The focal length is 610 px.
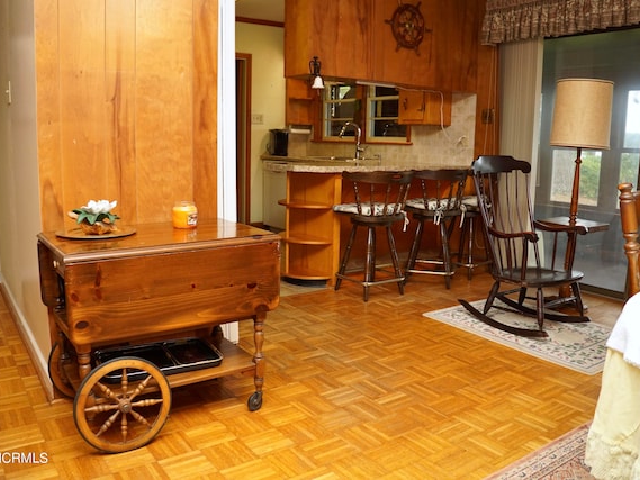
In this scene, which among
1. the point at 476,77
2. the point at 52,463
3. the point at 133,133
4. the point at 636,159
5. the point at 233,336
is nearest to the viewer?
the point at 52,463

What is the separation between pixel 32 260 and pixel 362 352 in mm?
1667

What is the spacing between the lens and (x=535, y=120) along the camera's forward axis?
4772 mm

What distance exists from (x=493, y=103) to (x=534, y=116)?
43 cm

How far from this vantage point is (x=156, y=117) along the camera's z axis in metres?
2.60

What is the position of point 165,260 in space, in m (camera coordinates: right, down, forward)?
(-0.53, 0.07, 2.09)

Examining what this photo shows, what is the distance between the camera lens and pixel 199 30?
2665mm

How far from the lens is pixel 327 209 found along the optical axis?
4.46 meters

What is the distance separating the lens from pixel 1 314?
367 centimetres

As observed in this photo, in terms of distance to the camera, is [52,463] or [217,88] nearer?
[52,463]

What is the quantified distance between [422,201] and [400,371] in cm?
208

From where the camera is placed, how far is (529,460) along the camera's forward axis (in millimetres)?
2108

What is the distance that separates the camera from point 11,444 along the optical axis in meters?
2.13

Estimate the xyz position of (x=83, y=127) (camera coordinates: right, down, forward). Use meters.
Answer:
(-0.96, -0.45, 2.44)

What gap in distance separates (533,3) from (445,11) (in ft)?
2.47

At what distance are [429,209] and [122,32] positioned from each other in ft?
8.68

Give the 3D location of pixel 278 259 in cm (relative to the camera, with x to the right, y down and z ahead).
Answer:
(-16, 7, 238)

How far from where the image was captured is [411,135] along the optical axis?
18.6 ft

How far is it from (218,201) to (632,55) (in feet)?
10.4

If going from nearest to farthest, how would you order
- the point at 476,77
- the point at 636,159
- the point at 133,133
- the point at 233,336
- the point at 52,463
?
the point at 52,463 → the point at 133,133 → the point at 233,336 → the point at 636,159 → the point at 476,77

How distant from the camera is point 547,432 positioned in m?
2.33

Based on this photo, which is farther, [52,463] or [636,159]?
[636,159]

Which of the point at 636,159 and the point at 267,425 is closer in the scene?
the point at 267,425
